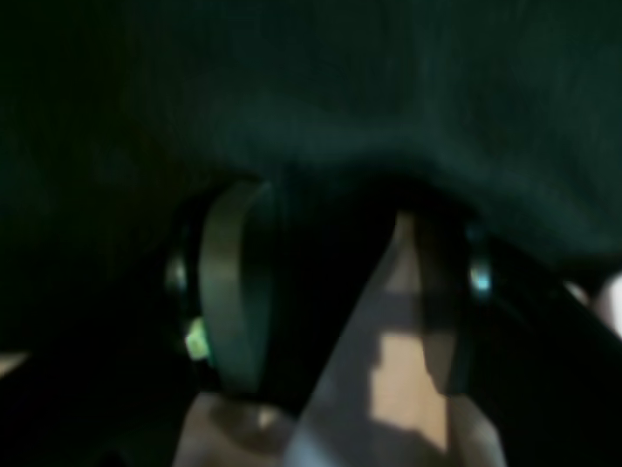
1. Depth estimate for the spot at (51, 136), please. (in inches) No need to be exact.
The camera is 5in from the spot at (51, 136).
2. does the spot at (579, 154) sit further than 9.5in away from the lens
nope
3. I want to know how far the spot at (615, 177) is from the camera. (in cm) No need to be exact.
Roughly 10cm.
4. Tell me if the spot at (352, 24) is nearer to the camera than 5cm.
nope
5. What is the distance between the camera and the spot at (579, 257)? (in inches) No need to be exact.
Maybe 4in.
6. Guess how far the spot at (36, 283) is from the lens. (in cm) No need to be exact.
Around 12cm.
